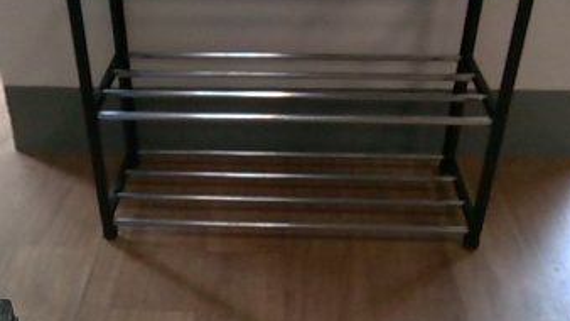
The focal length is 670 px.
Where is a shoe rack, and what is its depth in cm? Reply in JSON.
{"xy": [284, 195], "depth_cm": 101.9}
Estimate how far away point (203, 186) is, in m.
1.046
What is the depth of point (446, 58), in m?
1.043
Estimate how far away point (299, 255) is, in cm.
89.7
